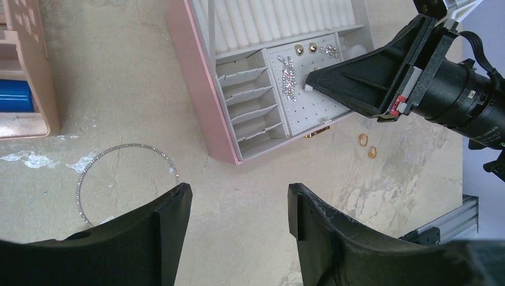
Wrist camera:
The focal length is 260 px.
Prompt: If a perception system reported the sparkly silver earring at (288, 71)'s side relative to the gripper in the camera view without error, which side would it report, right or left?
Response: Right.

Prompt: Which word, right or left, makes 'the sparkly silver earring is not to the ___ of the gripper' true from the camera's view?
Response: Left.

